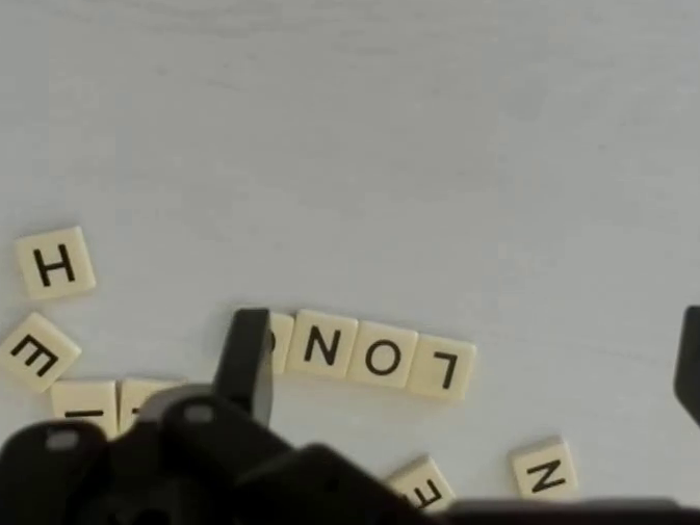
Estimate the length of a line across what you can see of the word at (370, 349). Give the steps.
Real size ≈ 1.9 cm
Edges: (365, 382), (375, 323)
Size in the image = √((375 − 365)² + (382 − 323)²) = 60 px
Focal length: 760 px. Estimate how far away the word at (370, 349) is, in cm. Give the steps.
Distance from the camera = focal length × real size ÷ size in the image = 760 × 1.9 ÷ 60 = 24.1 cm
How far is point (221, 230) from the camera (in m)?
0.222
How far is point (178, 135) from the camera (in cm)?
21.5
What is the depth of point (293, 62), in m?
0.213
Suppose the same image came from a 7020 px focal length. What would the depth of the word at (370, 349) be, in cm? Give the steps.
Distance from the camera = focal length × real size ÷ size in the image = 7020 × 1.9 ÷ 60 = 222.3 cm
